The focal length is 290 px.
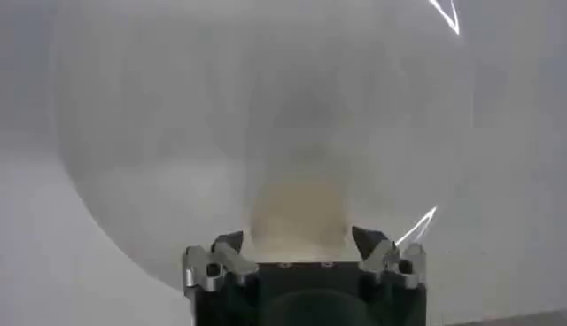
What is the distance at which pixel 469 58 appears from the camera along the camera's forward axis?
0.249 m

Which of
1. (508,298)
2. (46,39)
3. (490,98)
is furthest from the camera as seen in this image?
(508,298)

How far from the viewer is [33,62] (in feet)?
0.644

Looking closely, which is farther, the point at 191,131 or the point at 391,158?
the point at 391,158

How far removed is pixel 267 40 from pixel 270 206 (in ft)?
0.427

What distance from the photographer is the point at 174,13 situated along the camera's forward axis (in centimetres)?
20.3

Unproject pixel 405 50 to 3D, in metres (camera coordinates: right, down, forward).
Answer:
(0.100, -0.098, 0.239)

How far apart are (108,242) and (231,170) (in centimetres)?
10.7

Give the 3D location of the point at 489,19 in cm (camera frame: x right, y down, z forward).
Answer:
(18.4, -13.4, 25.7)

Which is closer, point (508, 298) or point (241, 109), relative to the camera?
point (241, 109)

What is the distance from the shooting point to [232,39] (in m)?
0.215

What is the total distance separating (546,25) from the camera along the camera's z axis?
269mm

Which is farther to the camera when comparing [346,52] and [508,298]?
[508,298]

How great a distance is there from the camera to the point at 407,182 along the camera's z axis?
0.855 ft

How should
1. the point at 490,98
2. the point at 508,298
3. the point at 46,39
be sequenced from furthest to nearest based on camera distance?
the point at 508,298 → the point at 490,98 → the point at 46,39

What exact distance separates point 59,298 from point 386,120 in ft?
0.967

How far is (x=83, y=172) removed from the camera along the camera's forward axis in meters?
0.200

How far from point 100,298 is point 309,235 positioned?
0.171 m

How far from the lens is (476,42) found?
258 mm

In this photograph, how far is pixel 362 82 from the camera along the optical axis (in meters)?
0.239

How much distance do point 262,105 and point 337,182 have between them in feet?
0.292

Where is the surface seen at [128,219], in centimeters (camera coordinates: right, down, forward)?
(-11.6, 3.8, 21.2)

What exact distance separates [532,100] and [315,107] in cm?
21.9
